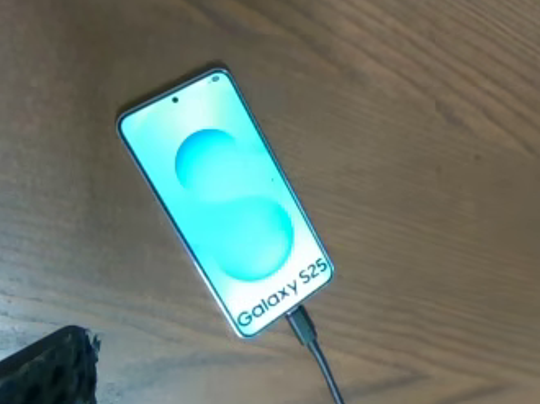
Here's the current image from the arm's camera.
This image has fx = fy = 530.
width of the phone:
3 in
the phone depth estimate:
12 in
length estimate for the phone:
6 in
